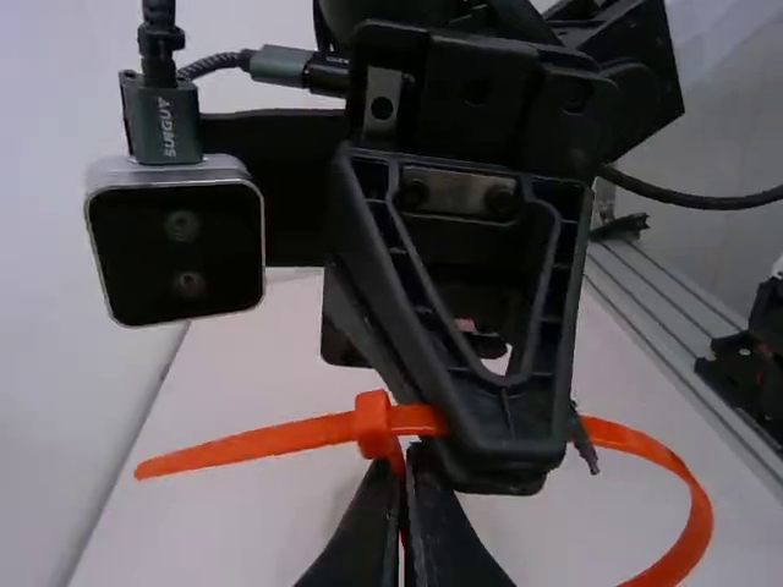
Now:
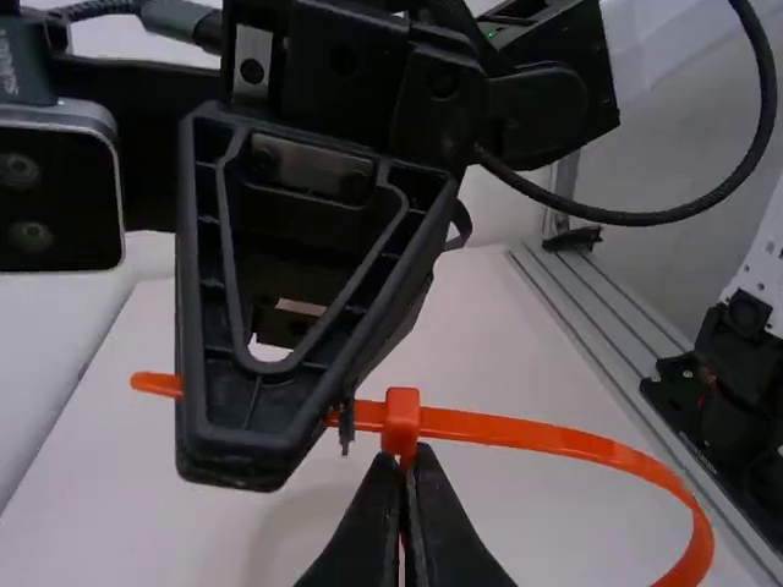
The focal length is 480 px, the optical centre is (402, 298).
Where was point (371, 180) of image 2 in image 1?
moved
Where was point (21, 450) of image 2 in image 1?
[121, 448]
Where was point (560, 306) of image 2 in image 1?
[610, 294]
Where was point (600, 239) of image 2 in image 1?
[646, 225]
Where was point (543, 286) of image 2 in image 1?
[591, 276]
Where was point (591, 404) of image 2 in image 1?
[646, 387]
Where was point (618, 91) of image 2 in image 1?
moved
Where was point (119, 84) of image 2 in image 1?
moved
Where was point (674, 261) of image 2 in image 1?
[729, 243]
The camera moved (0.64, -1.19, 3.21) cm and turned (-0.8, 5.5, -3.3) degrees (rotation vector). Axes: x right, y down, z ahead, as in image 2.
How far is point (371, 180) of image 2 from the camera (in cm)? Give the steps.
Match in image 1: it moved, so can't triangulate
Estimated depth ≈ 11.7 cm
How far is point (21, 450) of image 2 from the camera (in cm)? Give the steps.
Match in image 1: (121, 448)
Lens distortion: small
Without the rotation = (121, 448) rotated by (0.8, -5.5, 3.3) degrees = (48, 431)
Parallax in x = 48 − 21 = 27 px
Pixels from centre = 48 − 402 = -354 px
Depth = (focal length × move right − pixels from centre × move ahead) ÷ parallax = (480 × 0.64 − (-354) × 3.21) ÷ 27 = (307.2 − (-1136.34)) ÷ 27 = 1443.54 ÷ 27 = 53.5 cm
